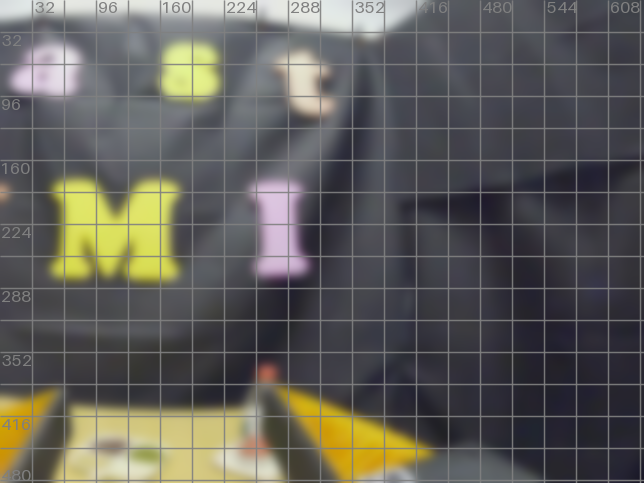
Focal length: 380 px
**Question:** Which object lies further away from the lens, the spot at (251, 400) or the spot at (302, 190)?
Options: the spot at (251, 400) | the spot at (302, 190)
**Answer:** the spot at (302, 190)

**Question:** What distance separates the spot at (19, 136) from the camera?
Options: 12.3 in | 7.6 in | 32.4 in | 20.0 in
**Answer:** 32.4 in

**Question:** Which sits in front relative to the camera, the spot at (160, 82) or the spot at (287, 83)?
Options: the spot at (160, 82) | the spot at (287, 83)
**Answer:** the spot at (160, 82)

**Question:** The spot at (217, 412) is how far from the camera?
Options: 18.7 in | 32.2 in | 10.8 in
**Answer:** 32.2 in

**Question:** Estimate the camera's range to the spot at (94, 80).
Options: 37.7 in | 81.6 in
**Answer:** 37.7 in

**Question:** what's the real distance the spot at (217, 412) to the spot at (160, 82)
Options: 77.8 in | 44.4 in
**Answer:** 44.4 in

